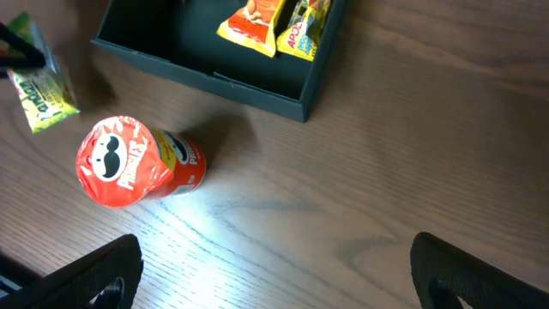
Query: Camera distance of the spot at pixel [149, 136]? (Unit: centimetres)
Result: 21.0 cm
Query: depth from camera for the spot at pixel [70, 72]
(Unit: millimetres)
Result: 338 mm
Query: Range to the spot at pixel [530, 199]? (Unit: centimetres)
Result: 26.1 cm
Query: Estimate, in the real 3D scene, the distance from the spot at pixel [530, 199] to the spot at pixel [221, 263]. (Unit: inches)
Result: 12.2 in
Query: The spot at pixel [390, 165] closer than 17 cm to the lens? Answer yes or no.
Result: no
